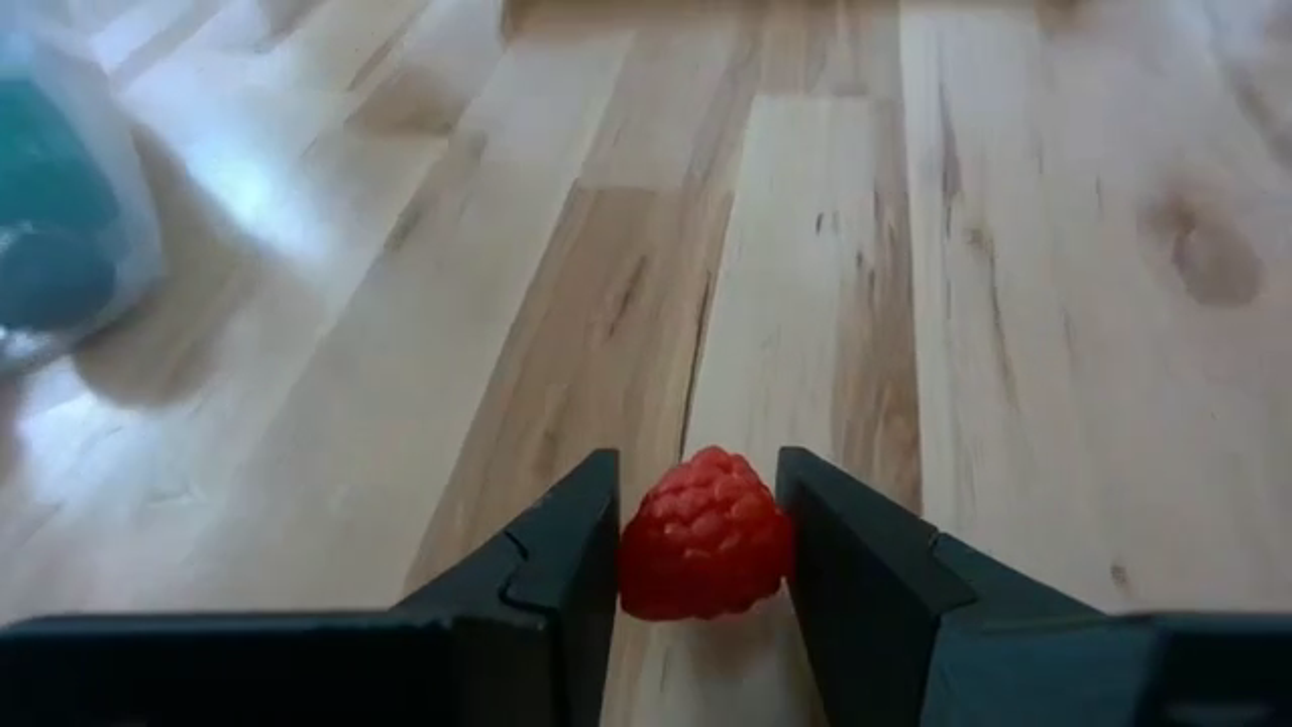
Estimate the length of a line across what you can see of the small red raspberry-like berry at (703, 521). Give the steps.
Physical size ~ 2.4 cm
Opposite edges: (700, 451), (709, 619)
Size in the image = sqrt((709 - 700)**2 + (619 - 451)**2) = 168 px
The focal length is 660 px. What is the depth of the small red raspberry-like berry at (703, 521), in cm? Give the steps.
Depth = focal length * physical size / size in the image = 660 * 2.4 / 168 = 9.4 cm
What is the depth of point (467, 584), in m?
0.061
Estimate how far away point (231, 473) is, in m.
0.132
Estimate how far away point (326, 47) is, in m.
0.245
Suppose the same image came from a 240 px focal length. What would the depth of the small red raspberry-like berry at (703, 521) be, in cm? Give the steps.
Depth = focal length * physical size / size in the image = 240 * 2.4 / 168 = 3.4 cm
